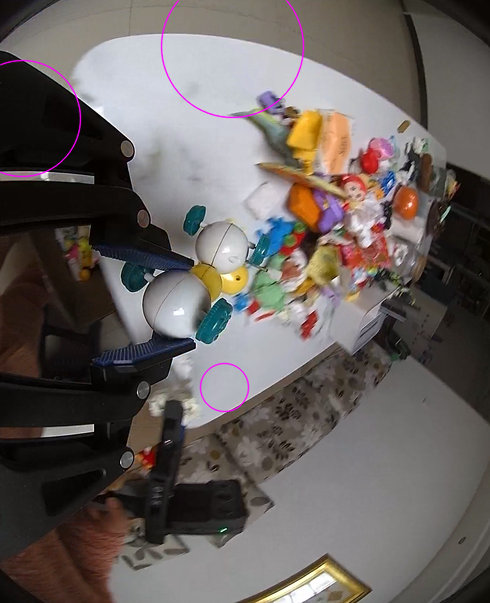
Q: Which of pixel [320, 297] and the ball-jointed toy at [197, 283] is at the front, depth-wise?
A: ball-jointed toy at [197, 283]
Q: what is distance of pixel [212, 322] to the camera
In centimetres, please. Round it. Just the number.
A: 11
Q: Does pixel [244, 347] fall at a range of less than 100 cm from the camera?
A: yep
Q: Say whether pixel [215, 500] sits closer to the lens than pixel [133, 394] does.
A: nope
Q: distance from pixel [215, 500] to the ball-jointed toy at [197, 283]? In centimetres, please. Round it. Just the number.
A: 23
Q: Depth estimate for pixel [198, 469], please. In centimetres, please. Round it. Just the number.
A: 120
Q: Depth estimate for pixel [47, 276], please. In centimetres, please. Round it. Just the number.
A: 47
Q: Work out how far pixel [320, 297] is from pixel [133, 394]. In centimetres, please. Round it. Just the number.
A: 53
